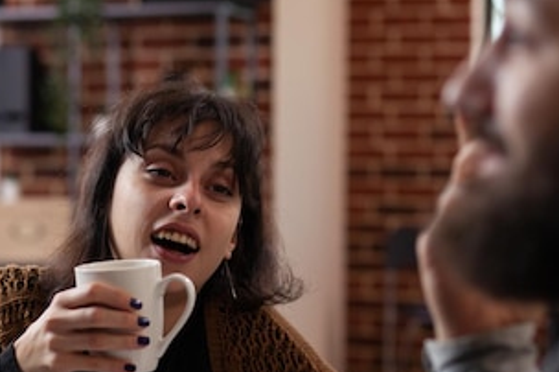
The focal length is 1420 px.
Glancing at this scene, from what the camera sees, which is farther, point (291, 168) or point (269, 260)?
point (291, 168)

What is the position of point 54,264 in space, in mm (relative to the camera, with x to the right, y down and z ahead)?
(-317, 110, 1985)

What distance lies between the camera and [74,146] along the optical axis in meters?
5.17

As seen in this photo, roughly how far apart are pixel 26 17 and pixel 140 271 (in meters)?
3.80

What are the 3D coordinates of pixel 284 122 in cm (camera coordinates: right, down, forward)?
(2, -24, 539)

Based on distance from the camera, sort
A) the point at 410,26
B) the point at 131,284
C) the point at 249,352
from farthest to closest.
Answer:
the point at 410,26, the point at 249,352, the point at 131,284

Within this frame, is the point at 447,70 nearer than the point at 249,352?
No

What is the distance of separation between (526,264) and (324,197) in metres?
5.32

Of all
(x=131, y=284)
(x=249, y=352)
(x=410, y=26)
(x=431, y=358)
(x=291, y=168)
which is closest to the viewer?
(x=431, y=358)

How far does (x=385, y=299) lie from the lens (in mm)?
6477

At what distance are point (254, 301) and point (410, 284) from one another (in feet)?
14.7

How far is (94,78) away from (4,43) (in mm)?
402

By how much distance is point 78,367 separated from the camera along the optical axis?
4.91 feet

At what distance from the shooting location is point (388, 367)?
6381mm

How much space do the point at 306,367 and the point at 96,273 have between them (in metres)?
0.51

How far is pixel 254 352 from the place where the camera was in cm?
195

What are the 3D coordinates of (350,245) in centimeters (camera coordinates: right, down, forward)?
(33, 28, 656)

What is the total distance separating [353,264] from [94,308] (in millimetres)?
5085

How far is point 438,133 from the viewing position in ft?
21.3

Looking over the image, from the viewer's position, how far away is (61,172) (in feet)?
17.4

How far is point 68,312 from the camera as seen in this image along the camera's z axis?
149cm

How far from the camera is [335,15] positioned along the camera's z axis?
6.40m
